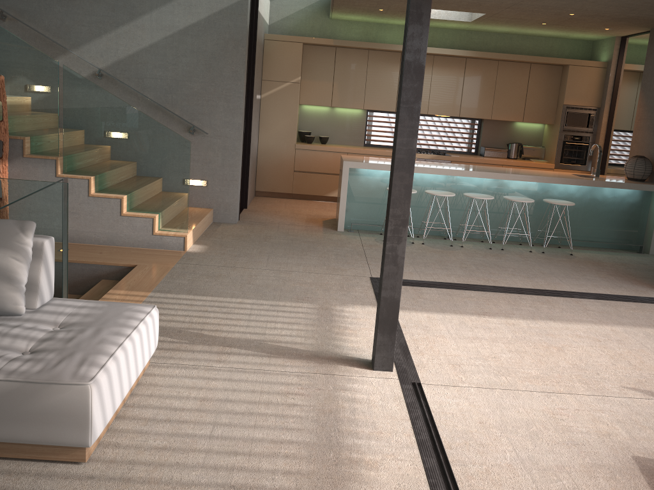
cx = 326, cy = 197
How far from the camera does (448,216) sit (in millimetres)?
7339

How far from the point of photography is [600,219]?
7.37 m

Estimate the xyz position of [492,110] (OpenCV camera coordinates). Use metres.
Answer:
(2.70, -1.42, 9.20)

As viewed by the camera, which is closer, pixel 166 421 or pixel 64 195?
pixel 166 421

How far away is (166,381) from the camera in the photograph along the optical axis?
3163 mm

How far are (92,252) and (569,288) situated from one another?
4.66m

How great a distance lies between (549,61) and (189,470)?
8300 millimetres

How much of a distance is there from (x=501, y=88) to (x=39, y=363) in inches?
324

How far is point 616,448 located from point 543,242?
476 cm

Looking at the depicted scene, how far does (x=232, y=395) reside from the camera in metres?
3.08

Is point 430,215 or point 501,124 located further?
point 501,124

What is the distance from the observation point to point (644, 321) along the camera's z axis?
483cm

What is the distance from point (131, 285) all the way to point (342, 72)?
552 centimetres

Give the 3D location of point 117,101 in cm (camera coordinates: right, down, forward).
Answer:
(-206, -95, 557)

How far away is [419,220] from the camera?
734 centimetres

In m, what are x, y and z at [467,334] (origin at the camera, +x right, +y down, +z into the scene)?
(1.05, 1.03, 4.24)

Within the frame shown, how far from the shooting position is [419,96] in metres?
3.21

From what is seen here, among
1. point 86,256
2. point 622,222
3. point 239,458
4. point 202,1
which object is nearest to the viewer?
point 239,458

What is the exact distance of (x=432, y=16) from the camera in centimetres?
841

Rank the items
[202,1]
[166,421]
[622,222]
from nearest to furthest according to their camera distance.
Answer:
[166,421]
[202,1]
[622,222]

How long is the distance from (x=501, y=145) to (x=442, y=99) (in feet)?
4.64

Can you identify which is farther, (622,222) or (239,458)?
(622,222)

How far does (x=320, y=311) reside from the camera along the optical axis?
441cm
